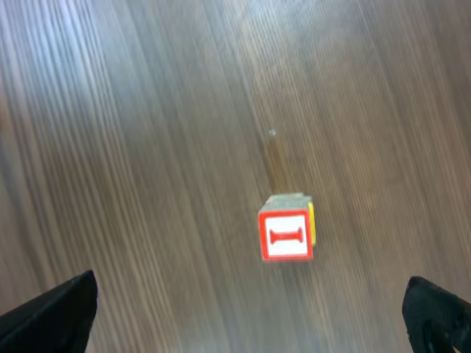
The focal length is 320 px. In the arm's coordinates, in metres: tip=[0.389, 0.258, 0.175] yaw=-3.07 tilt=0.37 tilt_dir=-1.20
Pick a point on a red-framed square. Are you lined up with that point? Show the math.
Red-framed square: pixel (274, 214)
Going straight down, the gripper lands at: (268, 224)
Gap right in the image ≈ 0.002 m
Gap up in the image ≈ 0.007 m
Image right, in the arm's axes = (cos(yaw), sin(yaw)) = (cos(-3.07), sin(-3.07)) = (-0.997, -0.072)
Image up, in the arm's axes = (-sin(yaw), cos(yaw)) = (0.072, -0.997)
Move = gap right × image right + gap up × image up = 0.002 × (-0.997, -0.072) + 0.007 × (0.072, -0.997) = (-0.001, -0.007) m
Target = tip + move = (0.389, 0.258) + (-0.001, -0.007) = (0.388, 0.251) m
Length of the move = √((-0.001)² + (-0.007)²) = 0.007 m
Lined up (within 0.02 m)? 0.007 < 0.02, so yes
